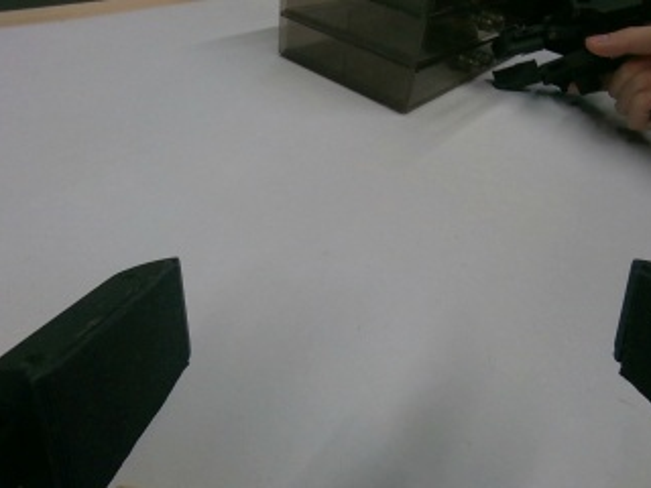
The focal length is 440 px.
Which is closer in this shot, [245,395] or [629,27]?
[245,395]

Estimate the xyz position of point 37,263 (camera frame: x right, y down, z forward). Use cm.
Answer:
(-12.0, 0.8, 19.5)

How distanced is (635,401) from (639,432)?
14 mm

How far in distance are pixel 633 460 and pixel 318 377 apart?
122 mm

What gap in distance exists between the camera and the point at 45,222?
213 millimetres

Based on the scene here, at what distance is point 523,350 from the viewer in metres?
0.187

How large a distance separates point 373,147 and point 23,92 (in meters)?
0.223

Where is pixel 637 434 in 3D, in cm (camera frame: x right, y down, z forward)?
(12.3, 7.5, 16.3)

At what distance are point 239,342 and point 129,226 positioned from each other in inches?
3.34

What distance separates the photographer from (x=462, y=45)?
352 millimetres

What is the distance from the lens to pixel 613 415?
167 millimetres

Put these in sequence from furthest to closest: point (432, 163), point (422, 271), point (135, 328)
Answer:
point (432, 163) → point (422, 271) → point (135, 328)

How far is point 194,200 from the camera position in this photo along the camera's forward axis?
9.25 inches

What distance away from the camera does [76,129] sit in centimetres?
27.0

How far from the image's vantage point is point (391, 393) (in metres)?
0.167

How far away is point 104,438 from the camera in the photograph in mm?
68

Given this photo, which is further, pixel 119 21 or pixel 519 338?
pixel 119 21
